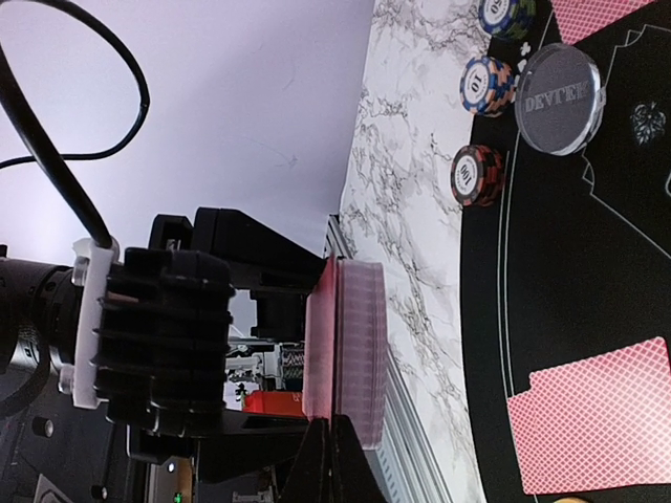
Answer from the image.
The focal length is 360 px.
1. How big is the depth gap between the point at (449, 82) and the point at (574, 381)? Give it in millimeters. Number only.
126
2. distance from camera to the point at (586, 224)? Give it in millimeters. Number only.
143
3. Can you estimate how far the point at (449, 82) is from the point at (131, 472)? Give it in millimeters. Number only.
5540
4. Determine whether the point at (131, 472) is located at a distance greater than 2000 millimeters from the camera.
yes
